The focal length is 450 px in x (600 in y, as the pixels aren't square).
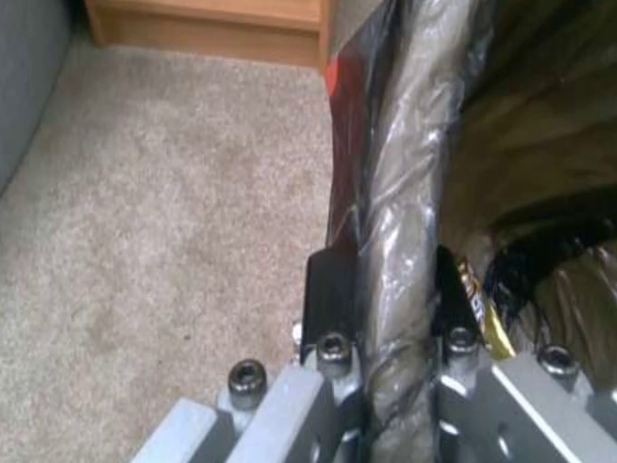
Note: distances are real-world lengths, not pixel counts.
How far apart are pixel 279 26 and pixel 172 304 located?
38.5cm

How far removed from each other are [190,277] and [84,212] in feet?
0.509

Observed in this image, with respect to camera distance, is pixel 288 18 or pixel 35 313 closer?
pixel 35 313

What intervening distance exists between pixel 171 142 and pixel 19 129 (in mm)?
182

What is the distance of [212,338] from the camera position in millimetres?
470

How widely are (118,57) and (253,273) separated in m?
0.405

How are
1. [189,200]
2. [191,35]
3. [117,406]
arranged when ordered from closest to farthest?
[117,406], [189,200], [191,35]

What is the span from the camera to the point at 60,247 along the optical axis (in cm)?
52.8

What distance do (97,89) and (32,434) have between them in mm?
405

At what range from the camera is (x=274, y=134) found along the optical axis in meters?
0.648

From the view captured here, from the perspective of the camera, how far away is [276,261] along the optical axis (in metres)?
0.525

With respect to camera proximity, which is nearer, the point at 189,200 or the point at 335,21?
the point at 189,200

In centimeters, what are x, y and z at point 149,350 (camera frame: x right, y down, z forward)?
(-15.8, 8.9, 46.2)

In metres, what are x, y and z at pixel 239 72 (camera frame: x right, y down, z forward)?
(-0.108, -0.191, 0.727)

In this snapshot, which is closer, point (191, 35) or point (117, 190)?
point (117, 190)

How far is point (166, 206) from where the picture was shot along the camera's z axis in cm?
56.8

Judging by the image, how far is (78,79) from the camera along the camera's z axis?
691 millimetres

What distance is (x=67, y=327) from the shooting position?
0.473 metres

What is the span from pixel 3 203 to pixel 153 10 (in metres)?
0.314

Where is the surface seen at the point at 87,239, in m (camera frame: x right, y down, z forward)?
(-0.254, 0.007, 0.534)

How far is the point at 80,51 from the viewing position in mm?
731

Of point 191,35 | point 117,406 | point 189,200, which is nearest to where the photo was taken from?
point 117,406

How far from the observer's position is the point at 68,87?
2.237 ft
